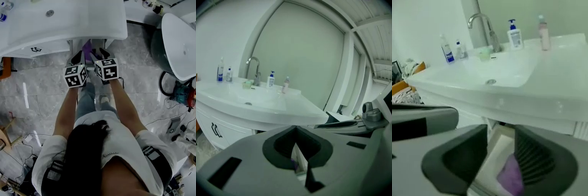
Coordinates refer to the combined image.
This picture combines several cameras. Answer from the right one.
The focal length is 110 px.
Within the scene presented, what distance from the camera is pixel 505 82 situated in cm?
56.1

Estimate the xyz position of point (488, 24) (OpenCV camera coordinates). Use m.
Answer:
(-0.017, -0.422, 0.536)

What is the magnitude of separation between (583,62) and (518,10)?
0.653m

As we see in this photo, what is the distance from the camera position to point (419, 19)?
1002 mm

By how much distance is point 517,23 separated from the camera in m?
0.657

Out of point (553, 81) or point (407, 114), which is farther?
point (553, 81)

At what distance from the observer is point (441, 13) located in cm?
76.7

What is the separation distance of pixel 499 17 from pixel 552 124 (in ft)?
2.738

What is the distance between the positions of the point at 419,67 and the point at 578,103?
5.950 ft

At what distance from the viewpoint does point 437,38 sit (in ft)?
3.279

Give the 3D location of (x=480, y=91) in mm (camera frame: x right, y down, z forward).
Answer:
(-21, -14, 246)

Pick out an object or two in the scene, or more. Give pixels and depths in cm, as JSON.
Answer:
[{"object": "open drawer", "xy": [491, 161], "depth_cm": 39.6}]

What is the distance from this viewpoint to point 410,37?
138.8 cm

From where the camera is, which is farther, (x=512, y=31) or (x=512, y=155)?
(x=512, y=31)

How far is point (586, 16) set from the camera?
0.384 m

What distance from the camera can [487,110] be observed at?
34.2 centimetres

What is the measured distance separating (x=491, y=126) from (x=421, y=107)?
34.9 centimetres

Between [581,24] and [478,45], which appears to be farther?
[478,45]
